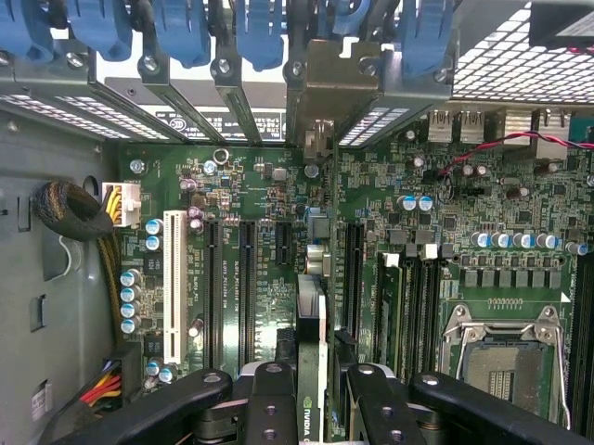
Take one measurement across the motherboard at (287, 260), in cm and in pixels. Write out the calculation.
True span ≈ 27.5 cm
Endpoints: (121, 247), (576, 284)
Span in pixels = √((576 − 121)² + (284 − 247)²) = 457 px
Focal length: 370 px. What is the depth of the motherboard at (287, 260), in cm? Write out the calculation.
Depth = focal length × true span ÷ span in pixels = 370 × 27.5 ÷ 457 = 22.3 cm
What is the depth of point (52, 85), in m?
0.103
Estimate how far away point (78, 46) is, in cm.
9.8
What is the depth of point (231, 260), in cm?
21.4
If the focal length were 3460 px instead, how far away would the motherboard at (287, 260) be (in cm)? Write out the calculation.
Depth = focal length × true span ÷ span in pixels = 3460 × 27.5 ÷ 457 = 208.2 cm
